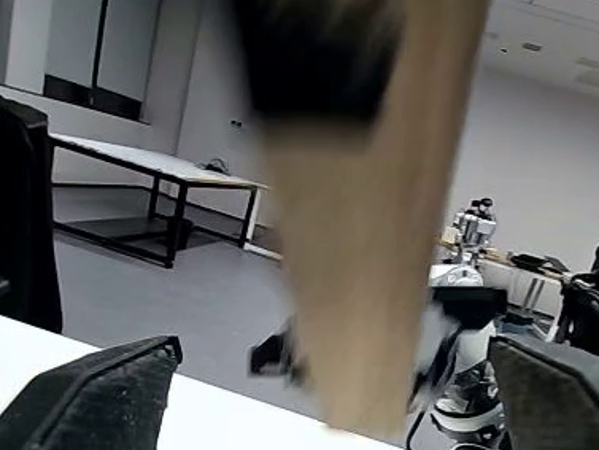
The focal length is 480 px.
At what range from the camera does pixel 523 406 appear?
7.6 centimetres

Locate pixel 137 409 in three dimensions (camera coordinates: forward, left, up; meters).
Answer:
(0.078, 0.028, -0.031)

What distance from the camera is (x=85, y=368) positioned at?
2.80 inches

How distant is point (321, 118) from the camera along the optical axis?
0.10 metres

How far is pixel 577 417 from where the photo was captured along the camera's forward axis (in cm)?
6.2

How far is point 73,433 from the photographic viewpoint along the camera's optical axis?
61 mm

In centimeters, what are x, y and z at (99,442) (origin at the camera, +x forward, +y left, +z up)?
(6.6, 2.9, -3.1)

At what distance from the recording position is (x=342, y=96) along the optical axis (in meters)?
0.10

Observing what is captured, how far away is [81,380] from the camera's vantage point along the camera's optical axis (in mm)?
67

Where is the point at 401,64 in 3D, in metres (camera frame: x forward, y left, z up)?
(0.093, -0.018, 0.028)

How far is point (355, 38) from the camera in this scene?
0.298 ft

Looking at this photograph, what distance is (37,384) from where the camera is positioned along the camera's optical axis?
0.07m
